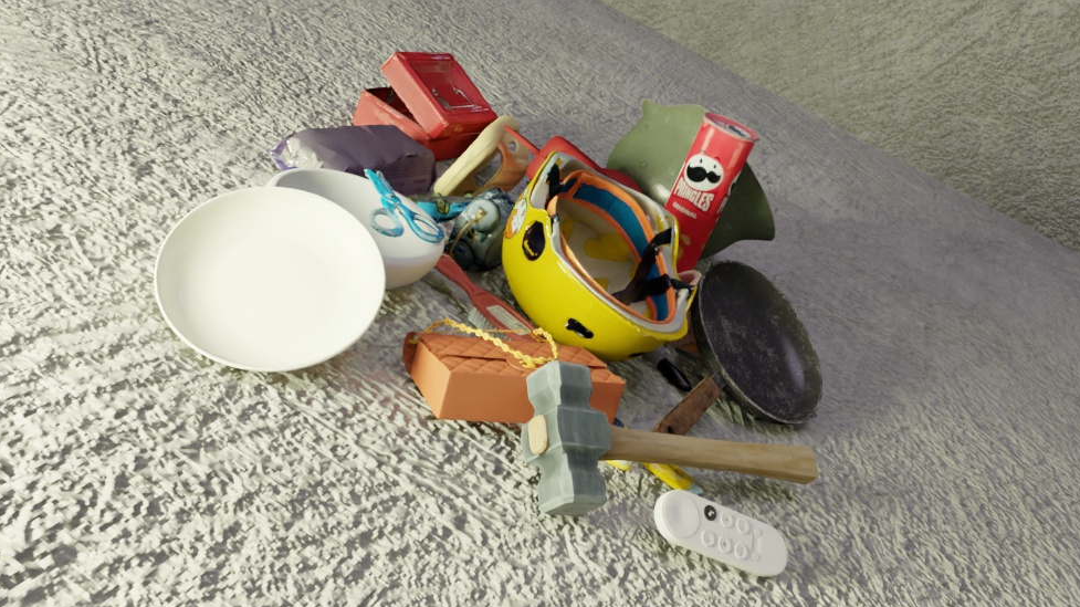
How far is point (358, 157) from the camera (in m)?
1.153
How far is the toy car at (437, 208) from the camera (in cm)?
115.4
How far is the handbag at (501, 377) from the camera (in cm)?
91.1
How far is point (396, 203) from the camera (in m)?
1.006
